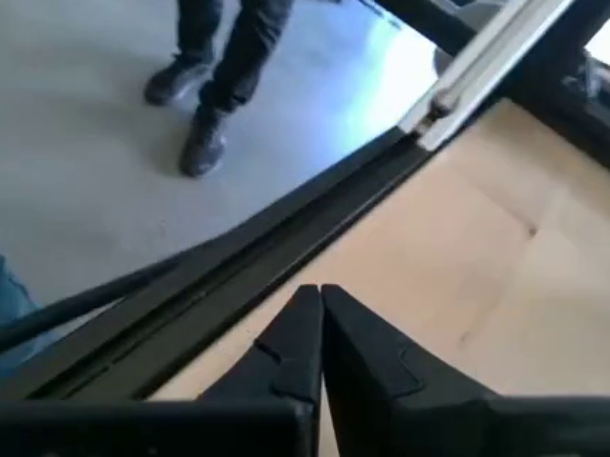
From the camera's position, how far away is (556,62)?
0.272m

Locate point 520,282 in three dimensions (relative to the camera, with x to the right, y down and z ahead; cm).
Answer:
(7.8, 1.9, 17.4)

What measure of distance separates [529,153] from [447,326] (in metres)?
0.142

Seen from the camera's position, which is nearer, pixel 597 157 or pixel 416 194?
pixel 416 194

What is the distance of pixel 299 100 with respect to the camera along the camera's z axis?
1539 millimetres

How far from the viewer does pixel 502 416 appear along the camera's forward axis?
0.118 ft

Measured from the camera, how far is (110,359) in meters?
0.101

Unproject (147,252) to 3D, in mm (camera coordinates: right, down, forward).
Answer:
(-332, 49, 962)

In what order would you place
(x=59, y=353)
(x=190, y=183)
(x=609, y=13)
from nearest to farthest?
(x=59, y=353) → (x=609, y=13) → (x=190, y=183)

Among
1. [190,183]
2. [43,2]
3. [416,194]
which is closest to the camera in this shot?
[416,194]

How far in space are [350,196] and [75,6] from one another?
1593mm

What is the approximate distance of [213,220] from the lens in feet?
3.554

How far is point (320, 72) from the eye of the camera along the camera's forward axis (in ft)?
5.610

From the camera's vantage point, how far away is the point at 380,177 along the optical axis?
0.178 meters

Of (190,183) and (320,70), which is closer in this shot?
(190,183)

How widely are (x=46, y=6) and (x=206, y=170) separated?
780mm

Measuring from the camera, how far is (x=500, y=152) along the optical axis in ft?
0.767

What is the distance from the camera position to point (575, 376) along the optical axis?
15.4 cm

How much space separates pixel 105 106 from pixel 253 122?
1.369 ft

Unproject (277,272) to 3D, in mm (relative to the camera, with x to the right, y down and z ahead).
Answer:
(-8, 12, 130)

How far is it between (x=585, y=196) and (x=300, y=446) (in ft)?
0.817

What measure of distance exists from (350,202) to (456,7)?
0.720 feet

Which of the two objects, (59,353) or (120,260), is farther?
(120,260)
